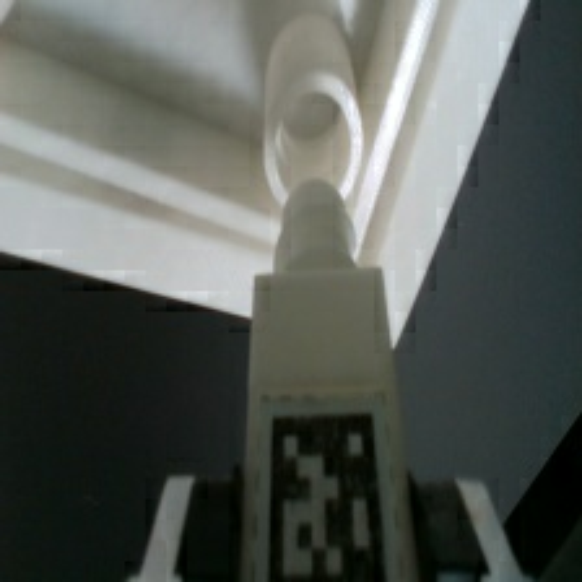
> how far away is the point at [141, 455] from the camera in this shot
[A] 4.7 inches [B] 6.8 inches [C] 9.7 inches
[C]
> Which has more distance from the camera: the leg @ [326, 365] or the point at [196, 79]?
[A] the point at [196, 79] [B] the leg @ [326, 365]
[A]
> Guess how far the round corner socket @ [318, 118] is from the lens.
[A] 6.4 inches [B] 33.6 inches [C] 19.3 inches [D] 11.1 inches
[A]
> The round corner socket @ [318, 118] and the leg @ [326, 365]: distance?
[A] 1.8 inches [B] 13.2 inches [C] 3.5 inches [D] 6.8 inches
[C]
